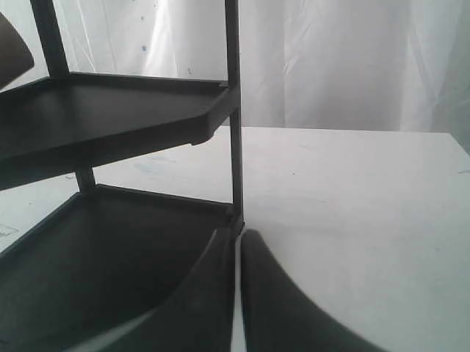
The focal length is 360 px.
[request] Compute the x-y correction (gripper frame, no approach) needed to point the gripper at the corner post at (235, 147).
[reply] 0.3 cm to the right, 5.1 cm down
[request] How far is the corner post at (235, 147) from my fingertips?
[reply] 27.3 cm
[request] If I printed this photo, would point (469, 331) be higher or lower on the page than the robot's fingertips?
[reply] lower
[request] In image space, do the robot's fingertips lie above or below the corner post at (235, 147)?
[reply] below
